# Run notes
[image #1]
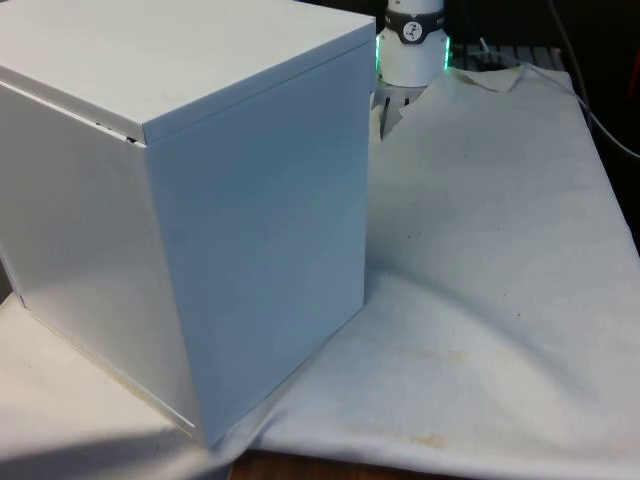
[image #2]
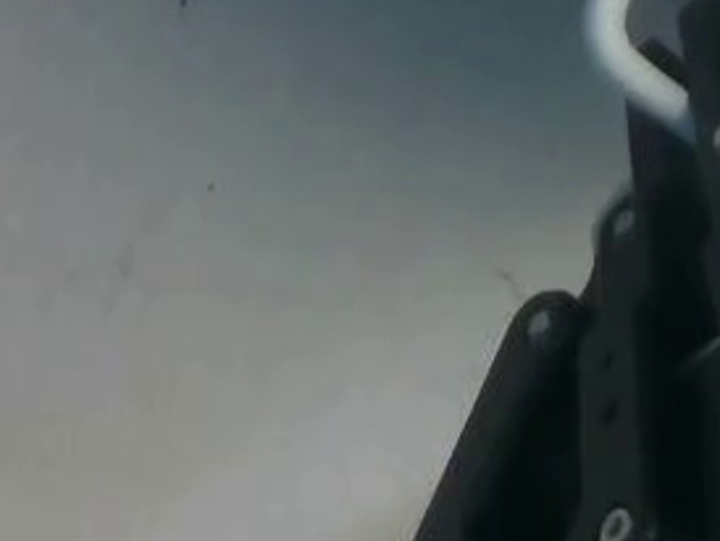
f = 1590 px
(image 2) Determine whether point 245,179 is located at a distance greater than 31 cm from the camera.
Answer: yes
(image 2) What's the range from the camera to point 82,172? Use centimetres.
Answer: 52.0 cm
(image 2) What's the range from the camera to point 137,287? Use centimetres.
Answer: 53.2 cm
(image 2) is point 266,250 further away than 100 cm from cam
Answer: no
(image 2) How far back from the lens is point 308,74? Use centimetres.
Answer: 52.4 cm
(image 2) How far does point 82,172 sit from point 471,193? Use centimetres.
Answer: 12.8 cm
